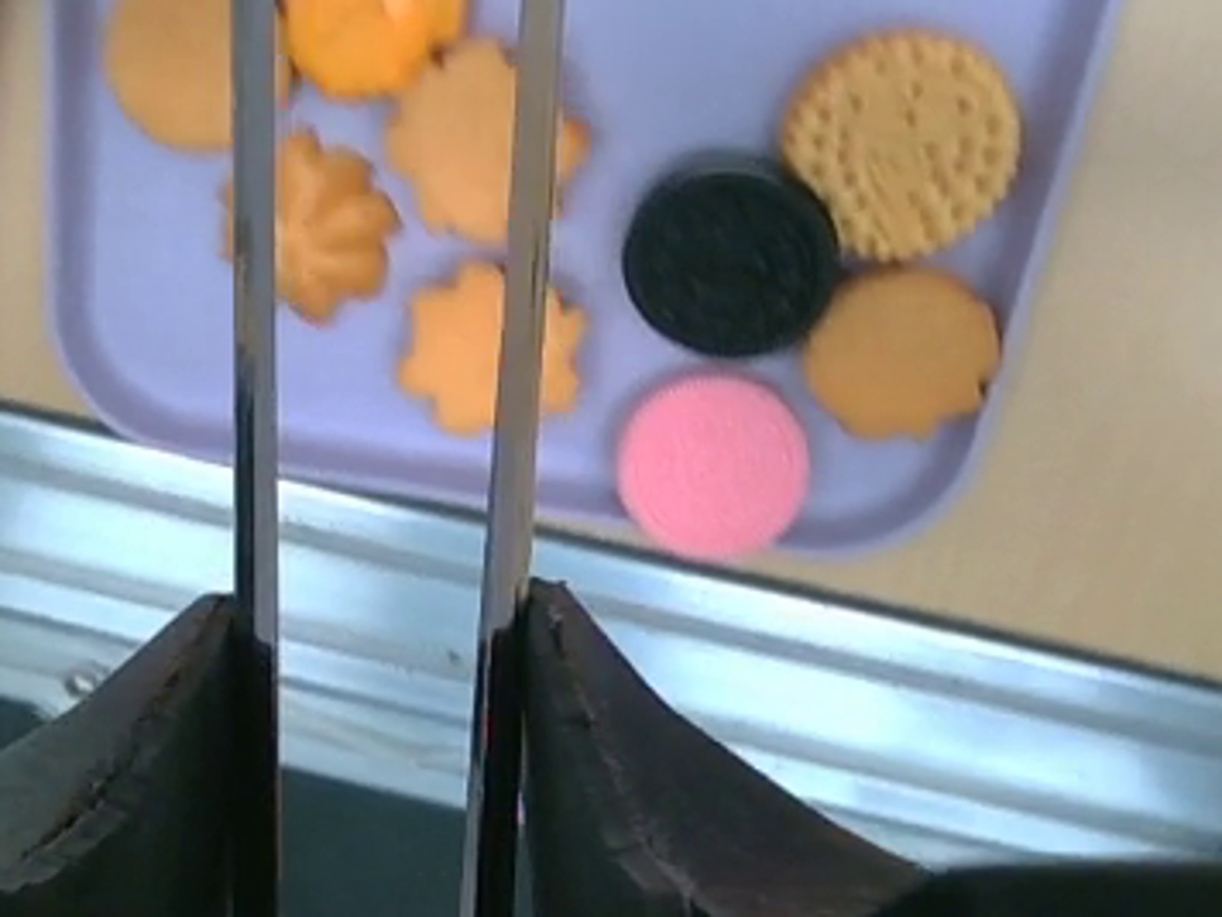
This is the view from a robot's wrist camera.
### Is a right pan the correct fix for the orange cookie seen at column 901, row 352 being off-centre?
yes

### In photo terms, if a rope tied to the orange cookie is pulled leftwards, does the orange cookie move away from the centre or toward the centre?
toward the centre

